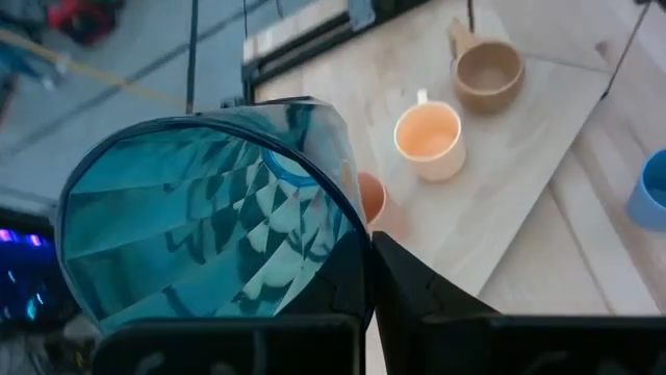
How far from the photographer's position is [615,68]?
1.611 ft

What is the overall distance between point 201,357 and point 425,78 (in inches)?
25.97

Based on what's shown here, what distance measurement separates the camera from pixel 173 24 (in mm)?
3039

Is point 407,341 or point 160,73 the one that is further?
point 160,73

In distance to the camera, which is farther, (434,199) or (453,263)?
(434,199)

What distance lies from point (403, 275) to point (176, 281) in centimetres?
10.9

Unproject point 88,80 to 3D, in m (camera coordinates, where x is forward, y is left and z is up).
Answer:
(3.339, 2.472, 1.101)

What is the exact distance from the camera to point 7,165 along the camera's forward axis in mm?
3423

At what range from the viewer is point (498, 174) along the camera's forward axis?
46.8cm

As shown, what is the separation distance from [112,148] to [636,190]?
0.487 metres

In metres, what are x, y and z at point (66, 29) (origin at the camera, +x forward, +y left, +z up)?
(3.469, 2.806, 1.674)

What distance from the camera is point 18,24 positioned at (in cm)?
371.6

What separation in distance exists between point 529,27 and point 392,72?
0.243 meters

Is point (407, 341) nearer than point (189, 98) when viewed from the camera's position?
Yes

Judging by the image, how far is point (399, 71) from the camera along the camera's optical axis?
2.168 feet

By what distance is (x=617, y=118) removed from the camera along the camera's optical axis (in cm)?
46.6

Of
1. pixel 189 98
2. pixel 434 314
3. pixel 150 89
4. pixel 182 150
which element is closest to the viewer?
pixel 434 314

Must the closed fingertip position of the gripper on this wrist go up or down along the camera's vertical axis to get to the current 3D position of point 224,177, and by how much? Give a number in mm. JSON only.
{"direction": "up", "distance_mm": 25}

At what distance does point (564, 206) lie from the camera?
457mm

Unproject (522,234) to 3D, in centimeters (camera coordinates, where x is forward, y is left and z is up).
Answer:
(46.7, -26.1, -6.2)

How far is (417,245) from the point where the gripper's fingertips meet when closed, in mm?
392

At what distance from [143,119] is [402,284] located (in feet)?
10.005

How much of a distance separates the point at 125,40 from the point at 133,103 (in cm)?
103.7

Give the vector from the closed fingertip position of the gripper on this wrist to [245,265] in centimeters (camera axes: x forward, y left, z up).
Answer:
(5.0, 5.3, -1.6)

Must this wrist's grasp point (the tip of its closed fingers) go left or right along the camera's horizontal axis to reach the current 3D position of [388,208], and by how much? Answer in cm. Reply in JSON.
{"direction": "right", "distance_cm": 5.2}

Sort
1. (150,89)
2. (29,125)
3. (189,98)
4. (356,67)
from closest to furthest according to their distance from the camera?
(356,67)
(189,98)
(150,89)
(29,125)

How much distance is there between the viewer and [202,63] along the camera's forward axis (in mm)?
2573
